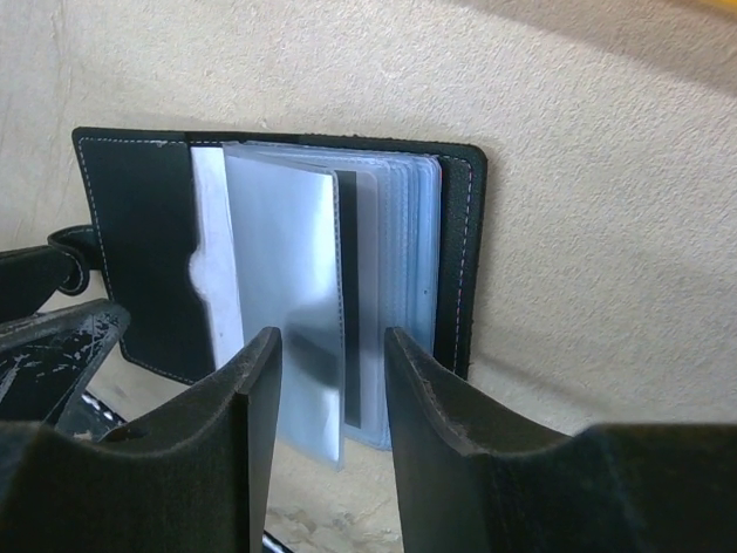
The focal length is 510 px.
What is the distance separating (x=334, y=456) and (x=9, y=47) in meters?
0.212

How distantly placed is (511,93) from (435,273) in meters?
0.050

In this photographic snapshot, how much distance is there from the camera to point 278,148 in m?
0.154

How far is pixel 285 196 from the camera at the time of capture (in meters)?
0.147

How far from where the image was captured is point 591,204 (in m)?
0.129

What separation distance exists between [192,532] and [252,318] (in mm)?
119

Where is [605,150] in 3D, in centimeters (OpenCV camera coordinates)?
(5.6, -3.0, 12.4)

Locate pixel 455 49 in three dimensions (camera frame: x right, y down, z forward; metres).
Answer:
(0.022, -0.057, 0.131)

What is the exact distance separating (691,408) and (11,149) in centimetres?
28.3

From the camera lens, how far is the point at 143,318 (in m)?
0.211

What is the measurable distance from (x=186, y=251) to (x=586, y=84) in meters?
0.140

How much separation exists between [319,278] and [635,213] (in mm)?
84

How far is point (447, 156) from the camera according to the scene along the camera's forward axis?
13.5cm

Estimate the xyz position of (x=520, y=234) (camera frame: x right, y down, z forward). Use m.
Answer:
(0.041, -0.011, 0.139)

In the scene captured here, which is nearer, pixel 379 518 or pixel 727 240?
pixel 727 240

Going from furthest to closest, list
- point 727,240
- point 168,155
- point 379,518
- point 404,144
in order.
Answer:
point 379,518
point 168,155
point 404,144
point 727,240

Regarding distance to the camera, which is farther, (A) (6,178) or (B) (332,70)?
(A) (6,178)

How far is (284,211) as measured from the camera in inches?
5.88

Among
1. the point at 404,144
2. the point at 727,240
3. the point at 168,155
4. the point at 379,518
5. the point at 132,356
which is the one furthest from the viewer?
the point at 132,356

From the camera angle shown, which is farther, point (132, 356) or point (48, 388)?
point (132, 356)

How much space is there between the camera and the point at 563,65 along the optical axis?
0.122 m

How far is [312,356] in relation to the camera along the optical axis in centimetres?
16.2

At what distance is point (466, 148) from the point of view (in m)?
0.133
